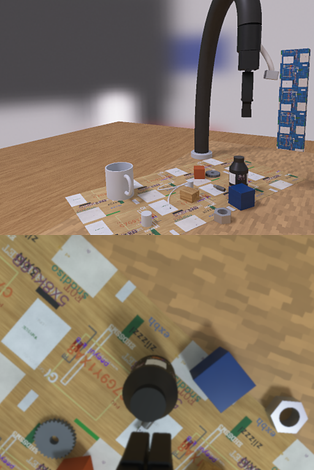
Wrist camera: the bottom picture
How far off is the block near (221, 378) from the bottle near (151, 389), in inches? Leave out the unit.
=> 3.7
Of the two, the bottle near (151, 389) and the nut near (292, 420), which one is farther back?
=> nut
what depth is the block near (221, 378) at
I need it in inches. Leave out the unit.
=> 11.2
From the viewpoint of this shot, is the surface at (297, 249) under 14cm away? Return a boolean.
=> false
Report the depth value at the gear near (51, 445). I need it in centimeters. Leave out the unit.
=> 34.1
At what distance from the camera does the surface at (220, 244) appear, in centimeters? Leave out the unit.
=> 31.3
